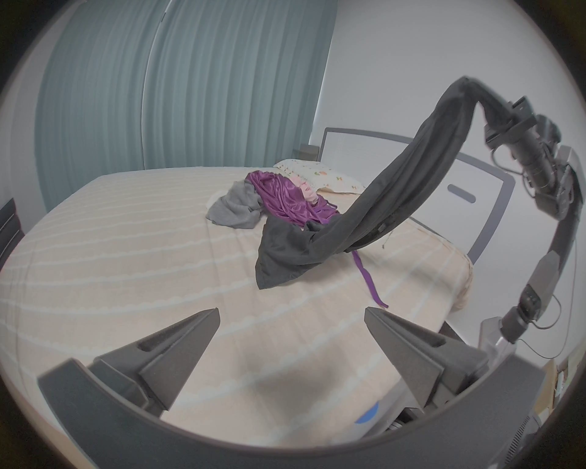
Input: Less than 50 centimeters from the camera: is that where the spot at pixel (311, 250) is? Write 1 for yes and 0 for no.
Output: 1
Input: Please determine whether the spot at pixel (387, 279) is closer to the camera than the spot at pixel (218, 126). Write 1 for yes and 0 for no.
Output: 1
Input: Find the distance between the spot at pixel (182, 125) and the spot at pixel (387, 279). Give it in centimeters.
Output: 176.4 centimeters.
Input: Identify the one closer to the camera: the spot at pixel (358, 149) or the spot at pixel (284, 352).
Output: The spot at pixel (284, 352).
